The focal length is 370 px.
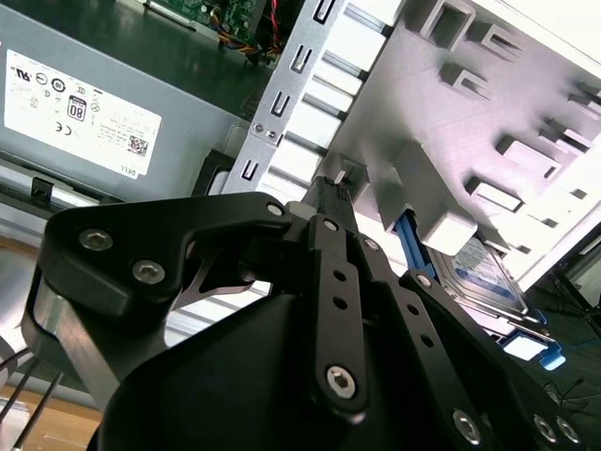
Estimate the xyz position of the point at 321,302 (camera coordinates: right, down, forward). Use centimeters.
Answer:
(0.5, 1.7, 8.2)

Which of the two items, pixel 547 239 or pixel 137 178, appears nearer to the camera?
pixel 137 178

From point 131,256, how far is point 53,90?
0.163m

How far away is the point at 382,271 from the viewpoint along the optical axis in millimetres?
115

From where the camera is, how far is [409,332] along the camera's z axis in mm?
84

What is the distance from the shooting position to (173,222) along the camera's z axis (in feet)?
0.297

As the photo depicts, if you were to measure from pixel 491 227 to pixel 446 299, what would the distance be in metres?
0.321

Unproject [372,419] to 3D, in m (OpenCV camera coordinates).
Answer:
(0.013, 0.036, 0.067)

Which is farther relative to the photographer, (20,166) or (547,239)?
(547,239)

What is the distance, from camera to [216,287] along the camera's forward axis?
10.6 cm

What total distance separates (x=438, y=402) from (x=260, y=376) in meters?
0.033

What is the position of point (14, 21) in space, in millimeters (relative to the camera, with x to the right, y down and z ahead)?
(-133, -94, 172)

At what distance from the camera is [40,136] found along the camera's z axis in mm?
201

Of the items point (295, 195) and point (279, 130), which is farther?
point (295, 195)

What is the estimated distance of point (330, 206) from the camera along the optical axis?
14.3cm

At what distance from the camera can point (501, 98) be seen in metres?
0.327

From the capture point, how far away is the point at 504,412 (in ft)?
0.275

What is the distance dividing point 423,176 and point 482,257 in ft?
0.338

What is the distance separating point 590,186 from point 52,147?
467mm

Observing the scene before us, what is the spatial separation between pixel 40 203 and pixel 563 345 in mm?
2020

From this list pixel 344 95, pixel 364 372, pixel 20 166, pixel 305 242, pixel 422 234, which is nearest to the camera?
pixel 364 372

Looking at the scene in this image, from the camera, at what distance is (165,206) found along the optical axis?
9.4 centimetres

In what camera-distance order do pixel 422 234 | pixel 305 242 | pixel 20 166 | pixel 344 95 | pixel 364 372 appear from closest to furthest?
pixel 364 372, pixel 305 242, pixel 20 166, pixel 422 234, pixel 344 95
